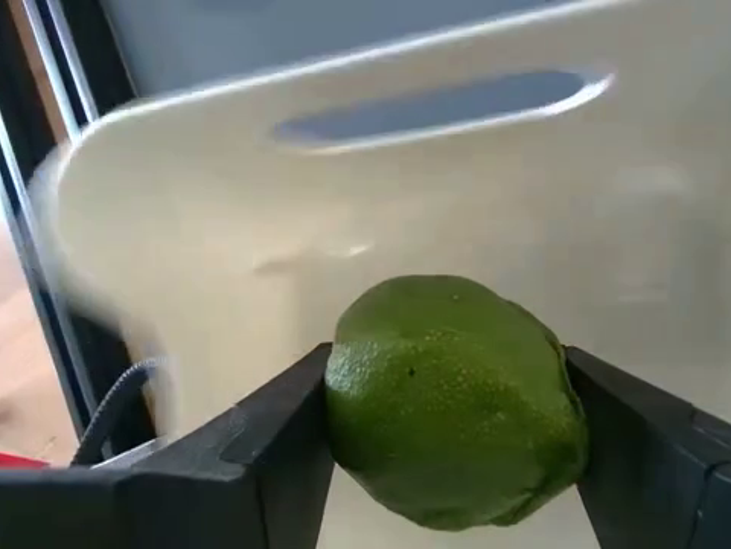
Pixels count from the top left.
(1) What depth would a depth sensor at the camera report for point 276,493? Answer in a sentence.
Solution: Point 276,493 is at a depth of 6.7cm.
(2) How far is the green lime near 453,400 from where the picture was taken? Answer in a sentence.
Solution: From the viewpoint of this photo, the green lime near 453,400 is 7.4cm away.
(3) I'm trying to tell which is farther from the camera, point 465,398 or point 9,343. Answer in a sentence.
Solution: Of point 465,398 and point 9,343, the one with the larger depth is point 9,343.
(4) is point 593,403 closer than 6cm to the camera
Solution: no
